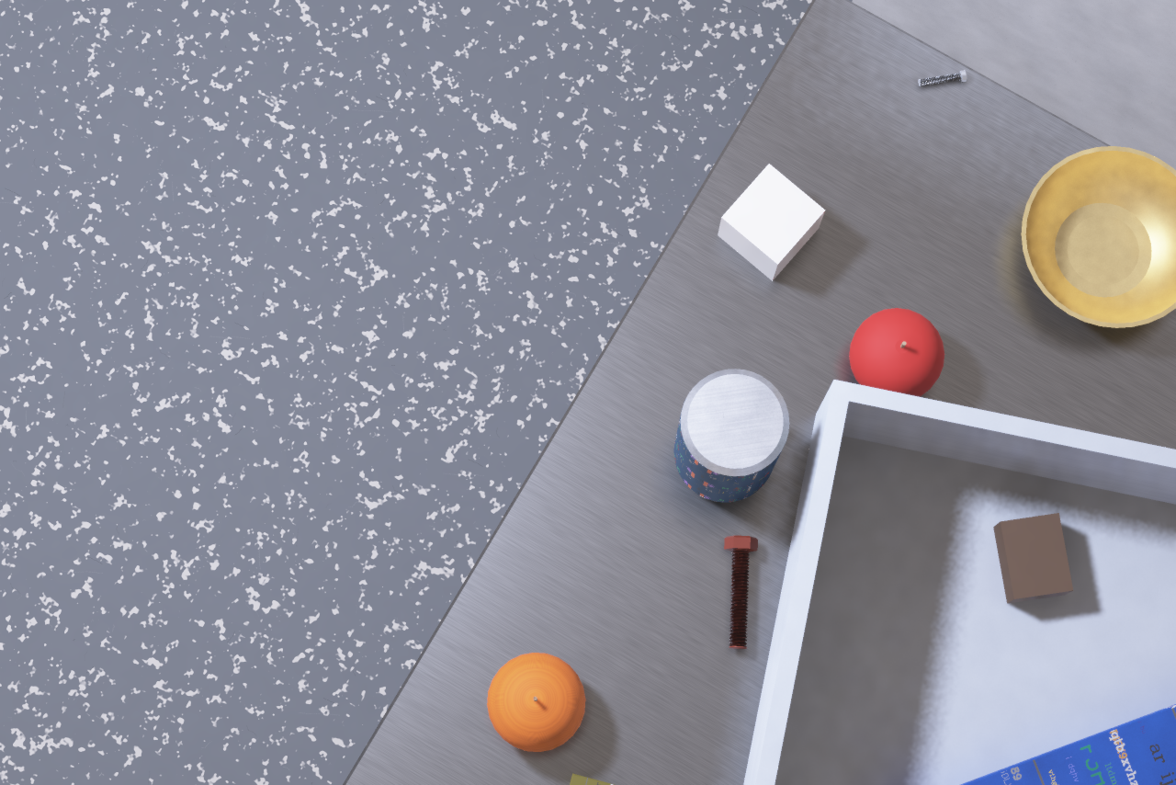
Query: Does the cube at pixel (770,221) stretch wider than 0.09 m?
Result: No.
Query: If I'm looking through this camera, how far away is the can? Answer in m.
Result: 1.49
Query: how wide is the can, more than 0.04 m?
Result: Yes.
